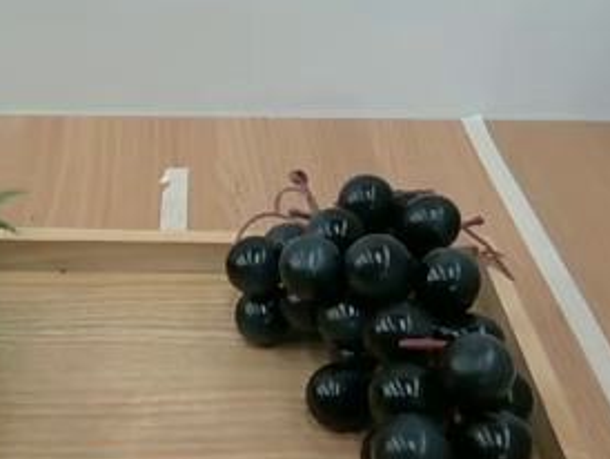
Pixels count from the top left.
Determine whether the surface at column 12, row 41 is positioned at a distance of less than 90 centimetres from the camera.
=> Yes
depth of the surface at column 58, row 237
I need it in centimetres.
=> 33.4 centimetres
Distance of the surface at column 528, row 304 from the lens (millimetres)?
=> 357 millimetres
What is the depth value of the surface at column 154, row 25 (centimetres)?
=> 45.1 centimetres
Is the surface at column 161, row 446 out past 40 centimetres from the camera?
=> No
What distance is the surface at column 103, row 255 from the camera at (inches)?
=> 13.2 inches
